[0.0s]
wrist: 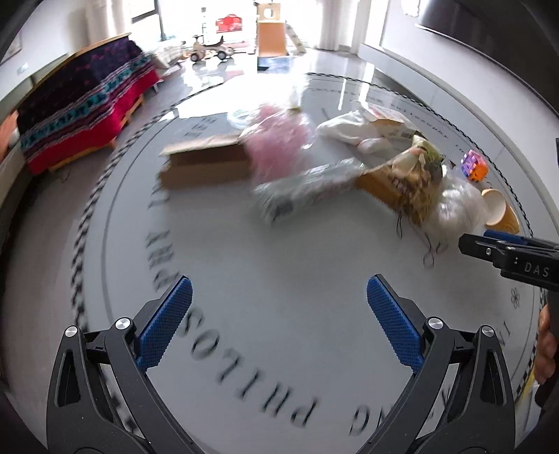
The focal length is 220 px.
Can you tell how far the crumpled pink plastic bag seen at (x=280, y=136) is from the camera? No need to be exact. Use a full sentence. Along the camera's viewing axis, the crumpled pink plastic bag seen at (x=280, y=136) is 8in out.
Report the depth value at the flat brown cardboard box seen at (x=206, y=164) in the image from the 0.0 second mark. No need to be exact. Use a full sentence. Relative to the camera, the flat brown cardboard box seen at (x=206, y=164) in the image from the 0.0 second mark sits at a depth of 8in.
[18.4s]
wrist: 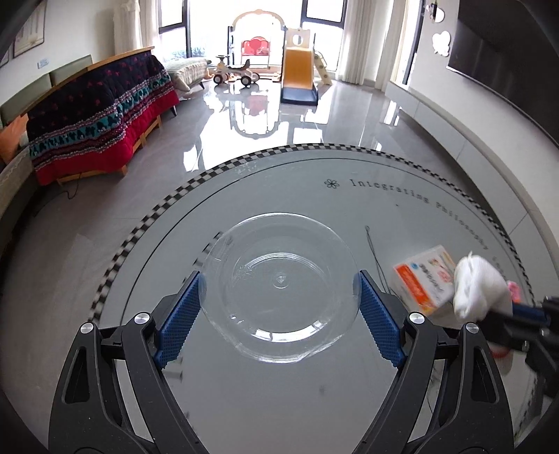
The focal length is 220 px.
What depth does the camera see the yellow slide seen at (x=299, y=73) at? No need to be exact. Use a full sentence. Looking through the camera, the yellow slide seen at (x=299, y=73) is about 75in away.
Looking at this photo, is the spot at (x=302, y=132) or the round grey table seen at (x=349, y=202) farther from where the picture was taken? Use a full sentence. Of the spot at (x=302, y=132) and the round grey table seen at (x=349, y=202), the more distant from the viewpoint is the spot at (x=302, y=132).
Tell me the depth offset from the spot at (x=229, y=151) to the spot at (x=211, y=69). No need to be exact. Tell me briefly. Depth-wise, the spot at (x=211, y=69) exceeds the spot at (x=229, y=151) by 37in.
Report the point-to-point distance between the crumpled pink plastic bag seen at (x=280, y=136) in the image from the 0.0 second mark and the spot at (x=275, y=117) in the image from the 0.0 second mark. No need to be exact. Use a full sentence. As the crow flies, the crumpled pink plastic bag seen at (x=280, y=136) in the image from the 0.0 second mark to the spot at (x=275, y=117) in the image from the 0.0 second mark is 1in.
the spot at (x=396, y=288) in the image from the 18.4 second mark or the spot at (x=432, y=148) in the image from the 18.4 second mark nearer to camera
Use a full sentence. Checking the spot at (x=396, y=288) in the image from the 18.4 second mark against the spot at (x=432, y=148) in the image from the 18.4 second mark, the one with less depth is the spot at (x=396, y=288) in the image from the 18.4 second mark.
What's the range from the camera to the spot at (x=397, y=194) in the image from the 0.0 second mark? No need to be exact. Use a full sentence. The distance between the lens and the spot at (x=397, y=194) in the image from the 0.0 second mark is 7in.
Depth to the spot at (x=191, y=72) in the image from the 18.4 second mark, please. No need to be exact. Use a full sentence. The spot at (x=191, y=72) in the image from the 18.4 second mark lies at roughly 57in from the camera.
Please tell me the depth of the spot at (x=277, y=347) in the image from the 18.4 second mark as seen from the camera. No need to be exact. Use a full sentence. Along the camera's viewing axis, the spot at (x=277, y=347) in the image from the 18.4 second mark is 3in out.
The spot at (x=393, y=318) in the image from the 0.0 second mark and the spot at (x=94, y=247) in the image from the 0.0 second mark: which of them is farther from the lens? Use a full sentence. Between the spot at (x=393, y=318) in the image from the 0.0 second mark and the spot at (x=94, y=247) in the image from the 0.0 second mark, the one lying at greater depth is the spot at (x=94, y=247) in the image from the 0.0 second mark.
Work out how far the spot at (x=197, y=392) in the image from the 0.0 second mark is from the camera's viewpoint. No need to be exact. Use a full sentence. The spot at (x=197, y=392) in the image from the 0.0 second mark sits 4in from the camera.
